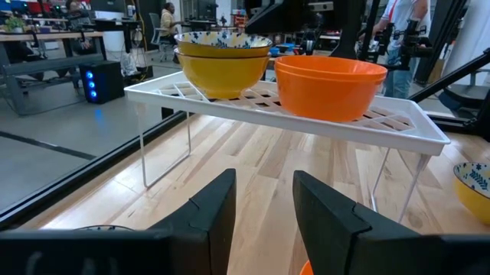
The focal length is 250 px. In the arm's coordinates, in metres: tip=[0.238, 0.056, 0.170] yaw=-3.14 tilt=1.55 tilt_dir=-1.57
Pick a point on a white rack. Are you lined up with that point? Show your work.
White rack: pixel (398, 126)
Going straight down, the gripper lands: below the picture
Gap right in the picture ~ 0.151 m
Gap up in the picture ~ 0.157 m
Picture right, in the arm's axes = (cos(yaw), sin(yaw)) = (cos(-3.14), sin(-3.14)) = (-1.000, -0.002)
Picture up, in the arm's axes = (-sin(yaw), cos(yaw)) = (0.002, -1.000)
Move = gap right * picture right + gap up * picture up = 0.151 * (-1.000, -0.002) + 0.157 * (0.002, -1.000) = (-0.151, -0.157) m
New position = tip + move = (0.238, 0.056) + (-0.151, -0.157) = (0.087, -0.101) m
Distance to move = sqrt((-0.151)**2 + (-0.157)**2) = 0.218 m
Lined up (within 0.02 m)? 0.218 >= 0.02, so no
